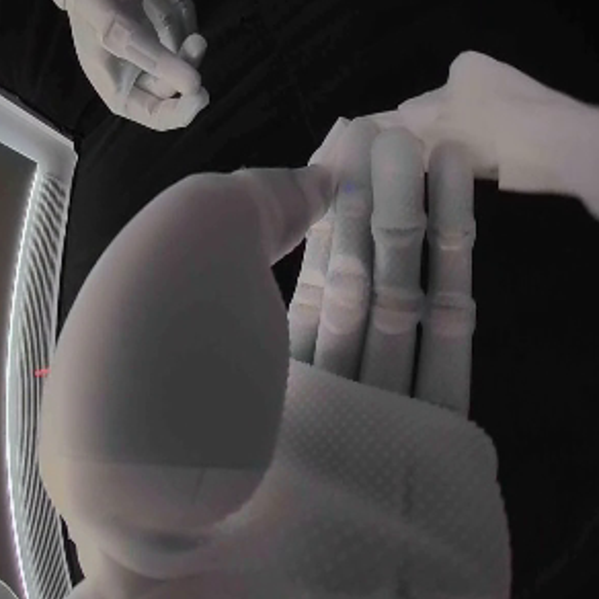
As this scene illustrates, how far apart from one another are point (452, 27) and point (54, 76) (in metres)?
1.650

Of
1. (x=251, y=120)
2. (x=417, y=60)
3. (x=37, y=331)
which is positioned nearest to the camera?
(x=417, y=60)

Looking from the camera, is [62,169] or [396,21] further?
[62,169]

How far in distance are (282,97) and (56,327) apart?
1247 millimetres

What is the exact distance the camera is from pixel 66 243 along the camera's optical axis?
1058 millimetres

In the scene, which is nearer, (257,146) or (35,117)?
(257,146)

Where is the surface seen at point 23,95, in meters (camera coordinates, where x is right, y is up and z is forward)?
(-1.418, 0.786, 0.799)

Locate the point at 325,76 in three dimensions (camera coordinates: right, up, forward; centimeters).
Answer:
(7.1, 40.3, 55.3)

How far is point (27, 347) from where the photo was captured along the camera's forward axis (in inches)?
32.88

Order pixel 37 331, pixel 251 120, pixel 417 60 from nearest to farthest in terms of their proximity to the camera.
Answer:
pixel 417 60 → pixel 251 120 → pixel 37 331

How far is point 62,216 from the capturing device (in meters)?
1.068

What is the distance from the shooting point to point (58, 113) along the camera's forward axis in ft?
3.260

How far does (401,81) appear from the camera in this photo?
1.553 feet

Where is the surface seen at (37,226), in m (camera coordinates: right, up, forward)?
(-1.251, 0.224, 0.939)

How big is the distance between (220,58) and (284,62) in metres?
0.268

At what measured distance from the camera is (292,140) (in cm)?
57.8

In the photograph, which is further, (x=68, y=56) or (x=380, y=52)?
(x=68, y=56)

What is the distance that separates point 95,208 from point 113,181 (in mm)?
157

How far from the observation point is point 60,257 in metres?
1.035

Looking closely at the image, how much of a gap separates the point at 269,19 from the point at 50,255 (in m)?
1.289

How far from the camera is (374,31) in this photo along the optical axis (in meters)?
0.504

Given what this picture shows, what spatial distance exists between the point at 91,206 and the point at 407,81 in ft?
4.122

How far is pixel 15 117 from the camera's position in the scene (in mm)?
794
